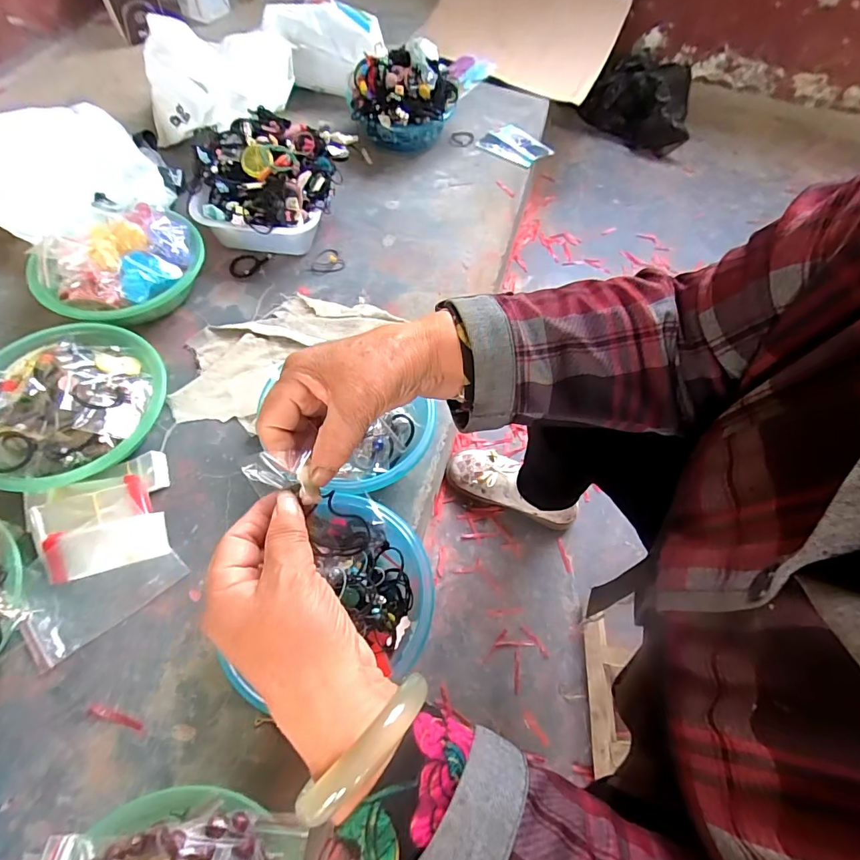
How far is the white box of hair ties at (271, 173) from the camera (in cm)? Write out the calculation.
Edge pixels: (193, 145), (355, 145)
Physical size ≈ 28.6 cm
Apparent size = 355 - 193 = 162 px
Focal length ≈ 450 px
Distance = focal length * physical size / apparent size = 450 * 28.6 / 162 = 79.4 cm
